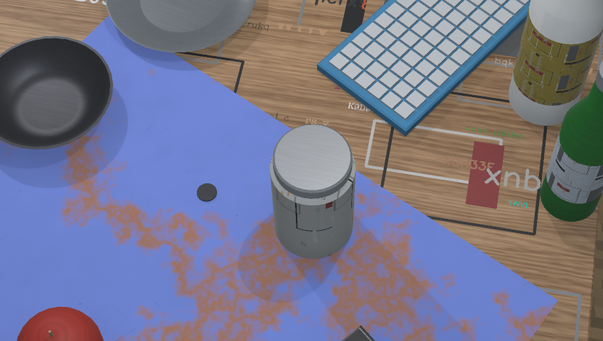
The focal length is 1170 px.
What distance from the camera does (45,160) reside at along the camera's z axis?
1.263 meters

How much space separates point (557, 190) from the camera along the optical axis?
118.0 cm

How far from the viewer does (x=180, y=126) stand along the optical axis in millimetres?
1282

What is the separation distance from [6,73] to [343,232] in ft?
1.396

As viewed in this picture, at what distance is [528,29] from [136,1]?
462 millimetres

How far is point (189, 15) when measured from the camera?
53.21 inches

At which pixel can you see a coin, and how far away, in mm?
[206,192], 1238 mm

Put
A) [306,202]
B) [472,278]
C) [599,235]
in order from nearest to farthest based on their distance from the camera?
[306,202] < [472,278] < [599,235]

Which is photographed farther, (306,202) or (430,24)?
(430,24)

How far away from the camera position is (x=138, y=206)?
1.234 meters

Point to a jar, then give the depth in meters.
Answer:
(313, 190), 1.078 meters

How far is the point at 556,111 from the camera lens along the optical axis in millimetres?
1251

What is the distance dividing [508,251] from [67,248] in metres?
0.453

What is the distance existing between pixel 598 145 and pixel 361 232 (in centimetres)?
26.2

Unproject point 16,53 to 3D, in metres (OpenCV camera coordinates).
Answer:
(-0.316, -0.130, 1.303)

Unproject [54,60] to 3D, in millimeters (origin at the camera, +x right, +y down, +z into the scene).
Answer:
(-276, -123, 1314)

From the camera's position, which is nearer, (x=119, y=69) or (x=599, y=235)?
(x=119, y=69)

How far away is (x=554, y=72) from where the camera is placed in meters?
1.187

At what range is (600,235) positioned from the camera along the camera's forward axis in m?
2.259
